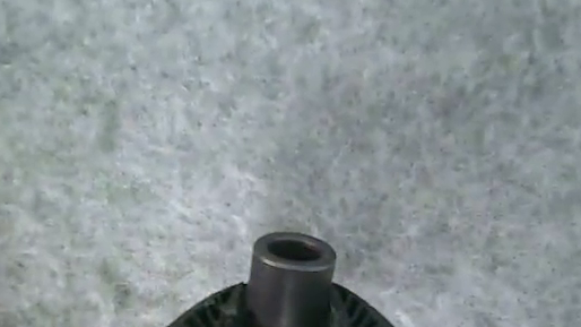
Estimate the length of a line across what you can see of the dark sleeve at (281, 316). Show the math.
Real size: about 1.8 cm
Edge pixels: (250, 313), (329, 321)
Size in pixels = sqrt((329 - 250)^2 + (321 - 313)^2) = 79 px
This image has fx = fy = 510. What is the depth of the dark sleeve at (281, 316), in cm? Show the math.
Depth = focal length * real size / size in pixels = 510 * 1.8 / 79 = 11.6 cm
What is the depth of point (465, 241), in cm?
14.1
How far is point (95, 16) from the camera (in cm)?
13.8
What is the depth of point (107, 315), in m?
0.150
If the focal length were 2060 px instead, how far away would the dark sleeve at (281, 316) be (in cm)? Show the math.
Depth = focal length * real size / size in pixels = 2060 * 1.8 / 79 = 46.9 cm
